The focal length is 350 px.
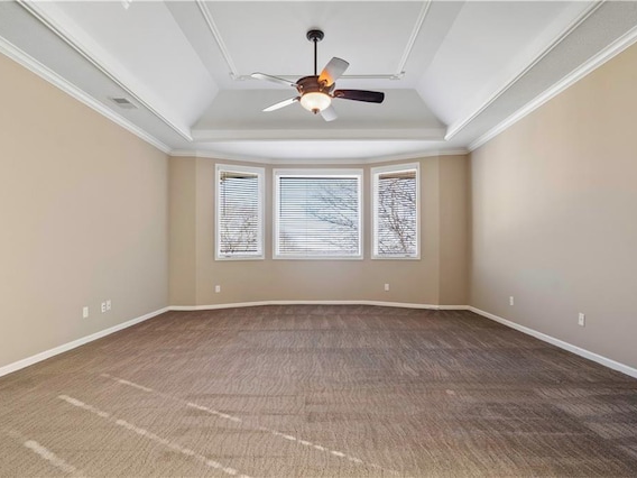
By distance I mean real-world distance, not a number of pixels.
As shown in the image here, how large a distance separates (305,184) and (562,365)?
4871mm

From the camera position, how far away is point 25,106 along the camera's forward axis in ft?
10.3

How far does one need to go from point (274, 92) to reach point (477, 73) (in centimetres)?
270

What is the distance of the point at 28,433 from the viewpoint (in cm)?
203

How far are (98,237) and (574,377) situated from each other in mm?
5079

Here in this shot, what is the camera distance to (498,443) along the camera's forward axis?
194 cm

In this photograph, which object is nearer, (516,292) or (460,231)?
(516,292)

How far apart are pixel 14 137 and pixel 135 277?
93.7 inches

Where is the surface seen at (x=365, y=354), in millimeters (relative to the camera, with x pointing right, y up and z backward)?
(480, -1188, -3570)

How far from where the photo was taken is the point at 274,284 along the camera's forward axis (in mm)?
6532

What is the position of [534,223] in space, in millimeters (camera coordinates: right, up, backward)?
(2632, 185, -4220)

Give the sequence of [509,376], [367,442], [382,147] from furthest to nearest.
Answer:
1. [382,147]
2. [509,376]
3. [367,442]

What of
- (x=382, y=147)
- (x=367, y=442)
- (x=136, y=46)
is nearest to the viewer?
(x=367, y=442)

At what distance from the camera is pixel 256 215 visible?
6.57m

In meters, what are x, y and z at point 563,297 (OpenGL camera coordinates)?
(2.63, -0.63, -3.71)

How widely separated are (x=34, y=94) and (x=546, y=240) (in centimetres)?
552

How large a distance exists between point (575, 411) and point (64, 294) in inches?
180

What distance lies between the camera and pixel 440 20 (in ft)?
11.6

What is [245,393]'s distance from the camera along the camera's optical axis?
8.53 ft

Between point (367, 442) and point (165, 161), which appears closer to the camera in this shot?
point (367, 442)

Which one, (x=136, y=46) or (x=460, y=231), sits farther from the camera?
(x=460, y=231)

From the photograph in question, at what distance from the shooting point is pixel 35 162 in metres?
3.25

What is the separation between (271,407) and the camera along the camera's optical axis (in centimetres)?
236
